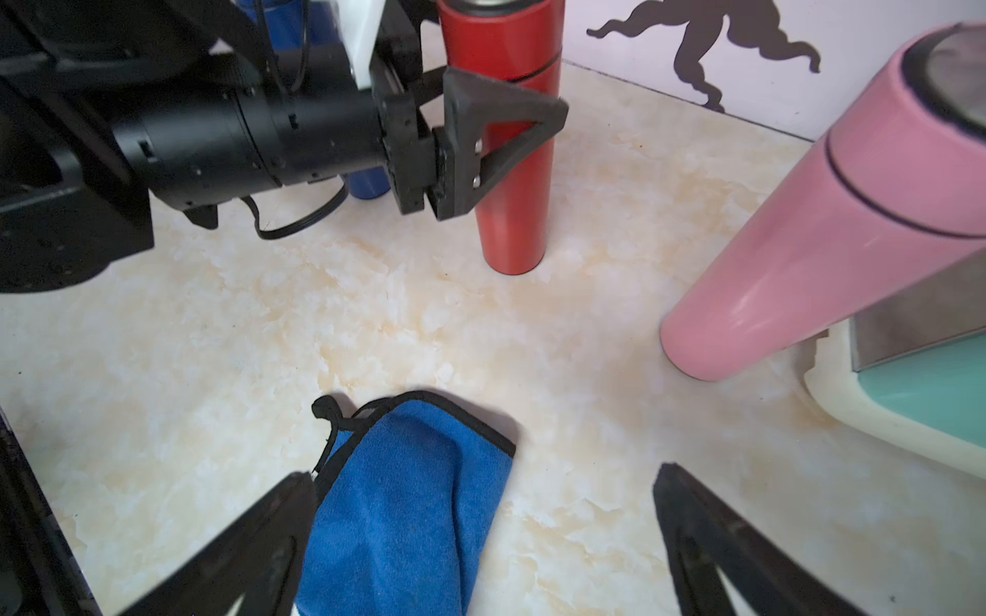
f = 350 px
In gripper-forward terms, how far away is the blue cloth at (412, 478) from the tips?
Roughly 0.119 m.
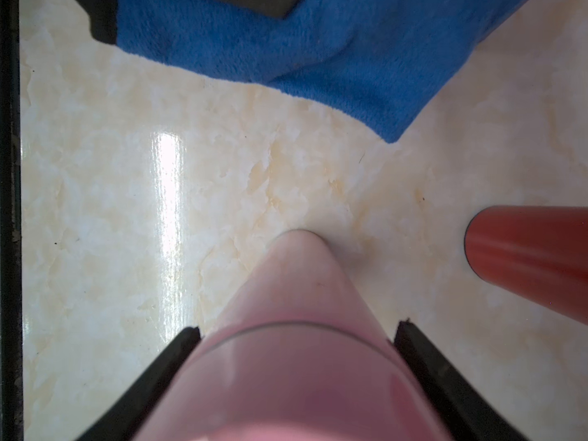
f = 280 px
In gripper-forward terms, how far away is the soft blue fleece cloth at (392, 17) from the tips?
Roughly 0.050 m.
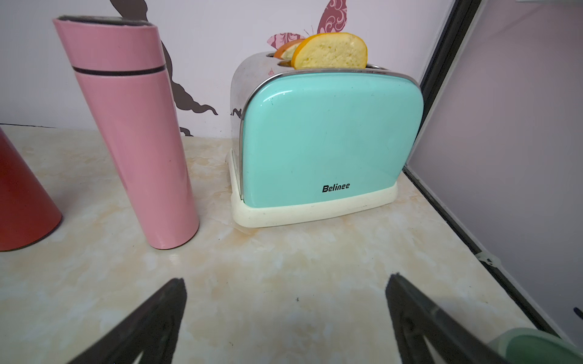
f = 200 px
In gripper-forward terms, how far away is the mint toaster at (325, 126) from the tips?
Roughly 0.170 m.
